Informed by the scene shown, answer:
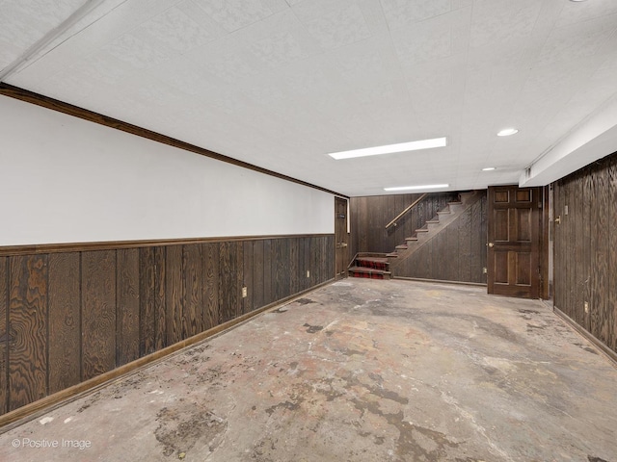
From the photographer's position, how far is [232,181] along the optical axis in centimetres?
354

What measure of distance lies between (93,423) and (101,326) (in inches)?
28.1

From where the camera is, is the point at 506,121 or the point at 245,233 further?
the point at 245,233

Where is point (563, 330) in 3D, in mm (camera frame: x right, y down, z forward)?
(3233, 1265, 3328)

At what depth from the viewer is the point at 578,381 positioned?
222cm

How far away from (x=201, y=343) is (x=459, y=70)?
3.37 meters

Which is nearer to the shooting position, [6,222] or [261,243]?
[6,222]

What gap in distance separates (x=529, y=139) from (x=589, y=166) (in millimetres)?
1106

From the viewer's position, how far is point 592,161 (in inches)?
113

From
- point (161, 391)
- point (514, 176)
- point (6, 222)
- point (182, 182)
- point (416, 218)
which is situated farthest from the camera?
point (416, 218)

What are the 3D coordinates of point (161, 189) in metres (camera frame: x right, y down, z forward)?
(-1.49, -0.43, 2.67)

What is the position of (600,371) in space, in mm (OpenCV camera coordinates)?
(2639, 1269, 2375)

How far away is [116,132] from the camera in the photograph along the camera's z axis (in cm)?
230

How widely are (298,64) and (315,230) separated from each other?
14.2 ft

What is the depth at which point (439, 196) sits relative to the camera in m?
7.59

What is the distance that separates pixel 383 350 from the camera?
2775 mm

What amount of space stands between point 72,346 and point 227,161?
2.38 meters

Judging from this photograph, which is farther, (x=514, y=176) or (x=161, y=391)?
(x=514, y=176)

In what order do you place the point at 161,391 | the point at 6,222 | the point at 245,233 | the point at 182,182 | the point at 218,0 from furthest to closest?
1. the point at 245,233
2. the point at 182,182
3. the point at 161,391
4. the point at 6,222
5. the point at 218,0

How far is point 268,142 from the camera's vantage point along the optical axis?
282 centimetres

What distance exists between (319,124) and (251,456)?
2404 millimetres

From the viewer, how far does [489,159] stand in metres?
3.43

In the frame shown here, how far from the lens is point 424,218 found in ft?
25.3
